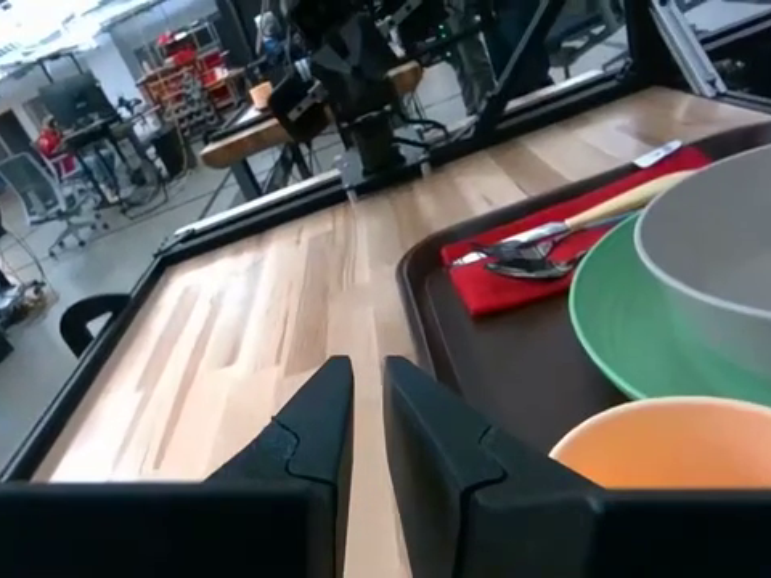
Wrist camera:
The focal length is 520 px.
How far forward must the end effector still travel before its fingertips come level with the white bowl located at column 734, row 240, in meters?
~0.199 meters.
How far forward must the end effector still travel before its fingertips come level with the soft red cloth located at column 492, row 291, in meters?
~0.287 meters.
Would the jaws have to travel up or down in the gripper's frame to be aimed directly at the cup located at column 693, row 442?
Down.
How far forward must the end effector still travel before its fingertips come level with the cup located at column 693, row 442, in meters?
~0.042 meters.
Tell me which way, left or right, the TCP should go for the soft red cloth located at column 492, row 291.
Right.
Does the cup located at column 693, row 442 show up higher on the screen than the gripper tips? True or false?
False.
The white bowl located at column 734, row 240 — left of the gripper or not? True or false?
False.
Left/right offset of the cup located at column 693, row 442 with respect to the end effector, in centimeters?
Right: 10.7 centimeters.
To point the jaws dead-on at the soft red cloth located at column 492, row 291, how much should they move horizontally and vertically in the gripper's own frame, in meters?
Right: 0.119 meters, down: 0.082 meters.
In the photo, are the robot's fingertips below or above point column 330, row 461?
Above.
